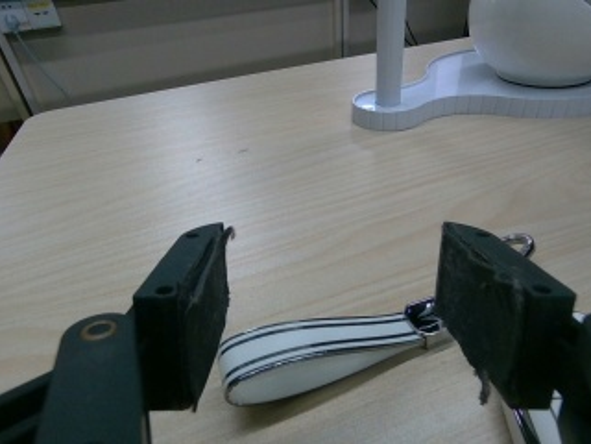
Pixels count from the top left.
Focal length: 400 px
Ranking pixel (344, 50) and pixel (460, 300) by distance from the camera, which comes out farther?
Pixel (344, 50).
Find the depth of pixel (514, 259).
0.078 meters.
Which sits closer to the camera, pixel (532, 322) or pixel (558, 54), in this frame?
Pixel (532, 322).
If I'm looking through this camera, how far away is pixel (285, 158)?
0.291 meters.
